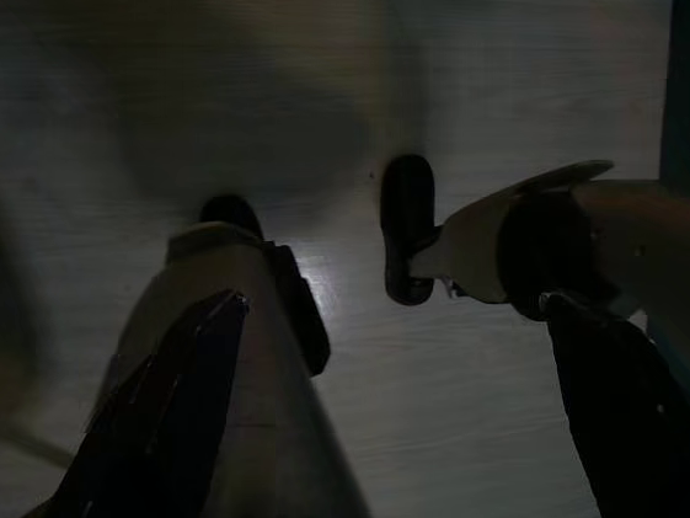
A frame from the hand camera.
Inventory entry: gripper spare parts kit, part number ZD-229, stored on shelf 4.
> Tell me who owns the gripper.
Can't tell from the photo.
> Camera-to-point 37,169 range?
It's roughly 53.5 cm from the lens.
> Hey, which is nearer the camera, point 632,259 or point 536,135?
That would be point 632,259.
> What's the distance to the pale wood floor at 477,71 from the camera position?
The pale wood floor at 477,71 sits about 61.7 cm away.
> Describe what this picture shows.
A dimly lit view past two dark gripper fingers shows beige parts and black, rounded pieces over a pale, grained surface.
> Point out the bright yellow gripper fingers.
The gripper fingers are dark, not bright yellow.
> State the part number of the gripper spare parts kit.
The part number is ZD-229.
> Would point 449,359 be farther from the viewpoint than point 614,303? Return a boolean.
true
